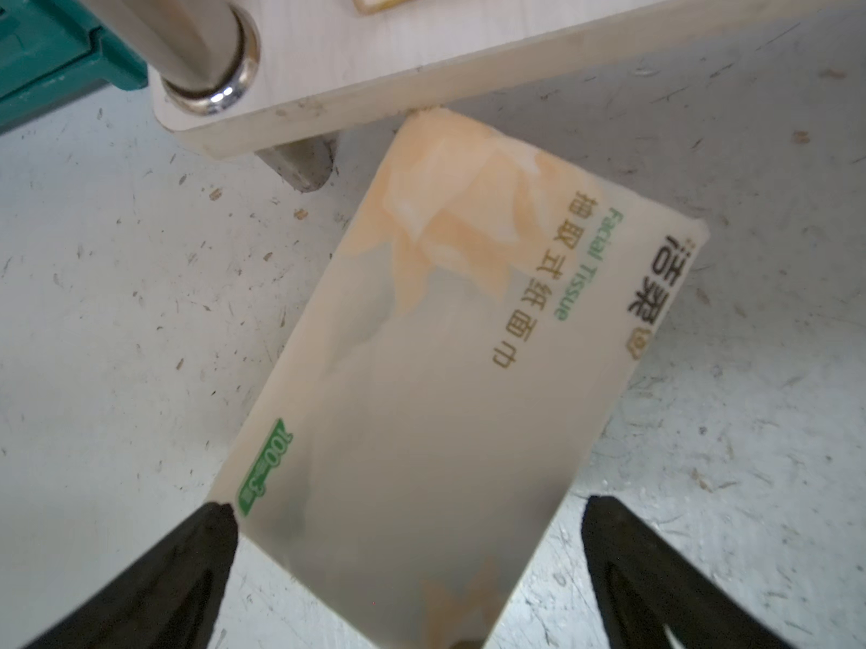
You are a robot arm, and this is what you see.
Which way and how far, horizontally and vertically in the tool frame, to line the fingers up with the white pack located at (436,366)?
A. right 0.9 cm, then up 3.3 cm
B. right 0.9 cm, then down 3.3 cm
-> A
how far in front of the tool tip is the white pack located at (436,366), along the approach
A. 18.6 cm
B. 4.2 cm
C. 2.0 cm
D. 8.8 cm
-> C
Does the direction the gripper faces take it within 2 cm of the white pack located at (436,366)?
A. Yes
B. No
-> B
